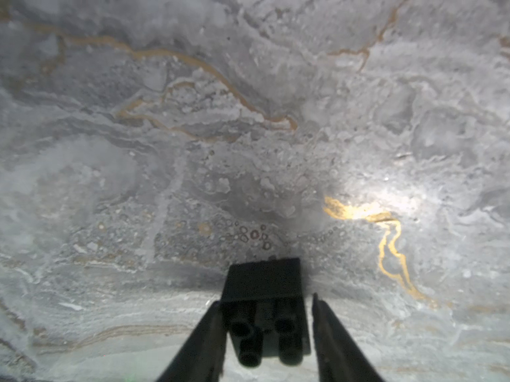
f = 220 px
Give the up/down error between the gripper's forward axis and the black lego brick at (261, 282), measured in the wrist camera view.
Answer: 1.7 cm up
Determine the left-right offset of the black lego brick at (261, 282) from the fingertips.
Answer: 0.4 cm left
